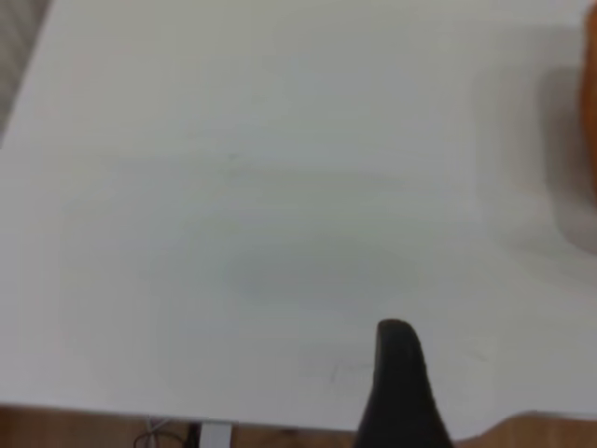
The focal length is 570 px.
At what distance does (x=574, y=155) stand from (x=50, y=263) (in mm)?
453

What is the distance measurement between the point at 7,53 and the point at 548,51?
53.4cm

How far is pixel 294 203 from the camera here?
0.48 m

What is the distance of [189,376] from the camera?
41.3cm

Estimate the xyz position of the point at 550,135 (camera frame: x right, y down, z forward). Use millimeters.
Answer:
(224, -86, 525)

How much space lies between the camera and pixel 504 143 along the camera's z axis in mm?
519

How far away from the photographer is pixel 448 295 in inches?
17.61

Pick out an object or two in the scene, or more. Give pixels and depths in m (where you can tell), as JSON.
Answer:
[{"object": "wooden floor", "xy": [541, 434], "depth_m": 0.948}, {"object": "basket", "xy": [591, 92]}]

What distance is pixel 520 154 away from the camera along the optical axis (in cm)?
51.4

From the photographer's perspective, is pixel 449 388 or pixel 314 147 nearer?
pixel 449 388

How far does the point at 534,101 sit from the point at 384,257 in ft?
0.74

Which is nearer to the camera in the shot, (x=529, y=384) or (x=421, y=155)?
(x=529, y=384)

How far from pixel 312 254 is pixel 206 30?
26.5cm

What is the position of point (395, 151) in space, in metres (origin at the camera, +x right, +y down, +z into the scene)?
(0.081, -0.071, 0.511)

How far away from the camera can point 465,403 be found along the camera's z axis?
1.346ft

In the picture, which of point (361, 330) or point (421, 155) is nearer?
point (361, 330)

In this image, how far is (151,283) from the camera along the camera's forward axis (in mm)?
445

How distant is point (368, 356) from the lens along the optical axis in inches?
4.26
